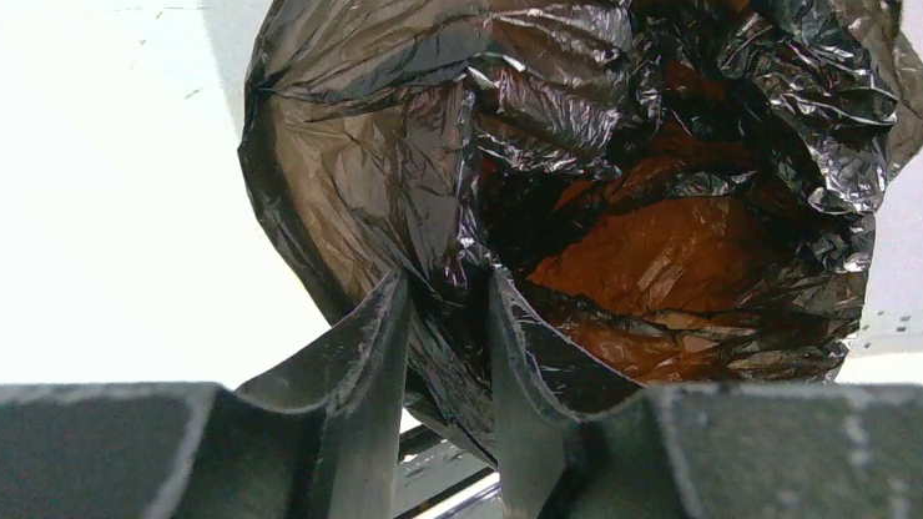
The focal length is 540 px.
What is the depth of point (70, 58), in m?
0.29
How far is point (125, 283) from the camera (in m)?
0.30
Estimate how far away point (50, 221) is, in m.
0.28
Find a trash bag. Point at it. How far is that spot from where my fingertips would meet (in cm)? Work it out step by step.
Where the fingertips would meet: pixel (449, 285), depth ≈ 14.9 cm
Trash bag: pixel (601, 106), depth ≈ 15.2 cm
Ahead = object depth - fingertip depth = 15.2 - 14.9 = 0.3 cm
Right of the fingertips ≈ 4.3 cm
Down from the fingertips ≈ -5.0 cm
Straight-line distance = sqrt(ahead^2 + right^2 + down^2) = sqrt(0.3^2 + 4.3^2 + (-5.0)^2) = 6.6 cm
